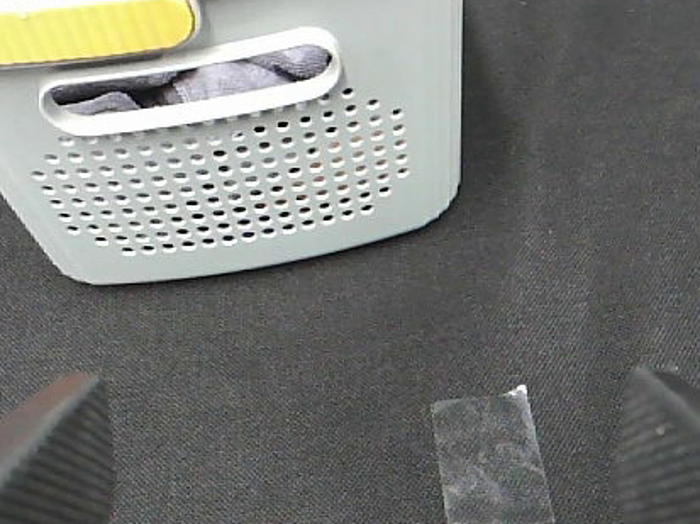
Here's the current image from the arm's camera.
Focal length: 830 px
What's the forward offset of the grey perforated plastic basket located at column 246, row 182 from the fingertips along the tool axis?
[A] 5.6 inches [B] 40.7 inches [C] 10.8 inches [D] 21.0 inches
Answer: [C] 10.8 inches
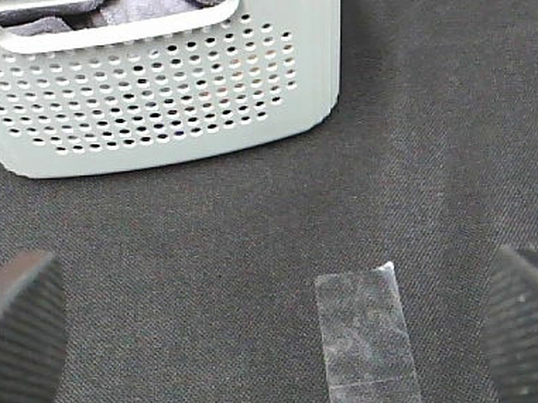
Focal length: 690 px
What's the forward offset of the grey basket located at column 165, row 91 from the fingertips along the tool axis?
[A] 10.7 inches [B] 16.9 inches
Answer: [A] 10.7 inches
